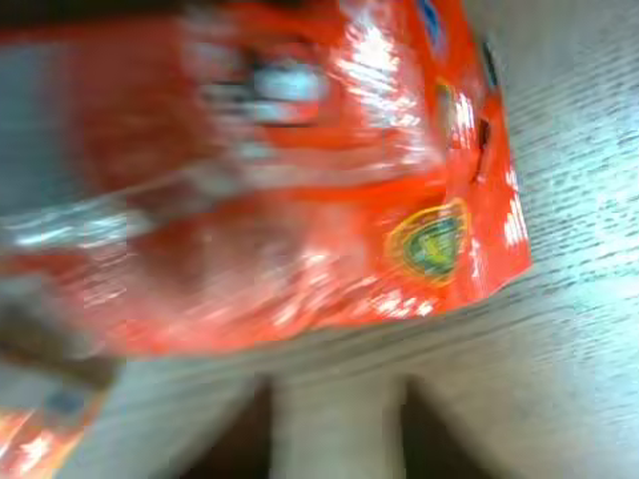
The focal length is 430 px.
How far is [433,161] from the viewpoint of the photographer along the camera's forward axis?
9.0 cm

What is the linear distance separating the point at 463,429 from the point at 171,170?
0.570 ft

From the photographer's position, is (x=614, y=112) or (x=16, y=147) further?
(x=614, y=112)

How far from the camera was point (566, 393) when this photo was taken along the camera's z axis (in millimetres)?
177

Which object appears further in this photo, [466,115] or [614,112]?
[614,112]

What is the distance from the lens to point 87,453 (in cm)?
22.6

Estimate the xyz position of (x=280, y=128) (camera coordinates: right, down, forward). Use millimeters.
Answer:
(-7, -21, 83)

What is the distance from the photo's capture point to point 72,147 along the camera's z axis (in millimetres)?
91

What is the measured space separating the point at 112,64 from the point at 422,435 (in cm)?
8.6

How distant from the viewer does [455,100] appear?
0.089m

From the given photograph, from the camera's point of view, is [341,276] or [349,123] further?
[341,276]

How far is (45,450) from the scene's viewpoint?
7.12 inches

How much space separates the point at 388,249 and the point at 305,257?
0.020 meters

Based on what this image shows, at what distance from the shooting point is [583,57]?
107mm

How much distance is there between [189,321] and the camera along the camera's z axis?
0.394 feet

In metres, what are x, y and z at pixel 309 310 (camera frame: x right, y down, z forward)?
(-0.003, 0.019, 0.117)

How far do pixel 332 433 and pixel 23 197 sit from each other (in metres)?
0.161
